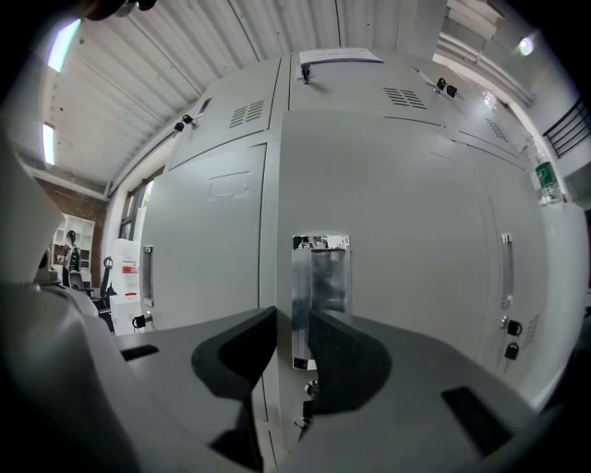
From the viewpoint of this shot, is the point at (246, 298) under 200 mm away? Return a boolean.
true

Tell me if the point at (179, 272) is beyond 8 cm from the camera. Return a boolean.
true

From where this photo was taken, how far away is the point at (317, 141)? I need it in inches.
about 5 in

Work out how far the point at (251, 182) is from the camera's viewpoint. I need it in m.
about 0.17 m

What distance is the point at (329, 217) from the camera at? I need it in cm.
about 13 cm

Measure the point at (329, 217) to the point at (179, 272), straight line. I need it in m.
about 0.22 m

